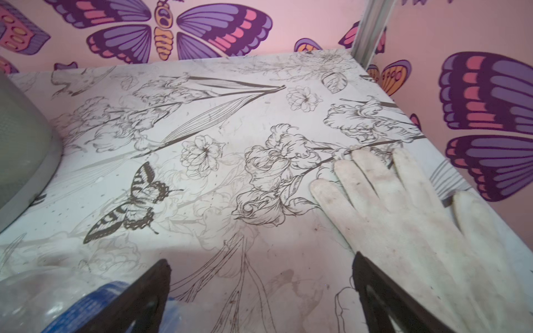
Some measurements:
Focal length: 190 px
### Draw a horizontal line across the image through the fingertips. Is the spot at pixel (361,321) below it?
yes

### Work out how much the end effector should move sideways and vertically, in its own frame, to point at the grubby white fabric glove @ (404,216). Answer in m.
right by 0.138, down by 0.038

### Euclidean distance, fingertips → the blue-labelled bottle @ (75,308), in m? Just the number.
0.100

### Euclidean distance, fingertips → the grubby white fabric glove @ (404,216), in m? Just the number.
0.165

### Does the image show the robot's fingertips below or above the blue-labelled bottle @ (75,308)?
above

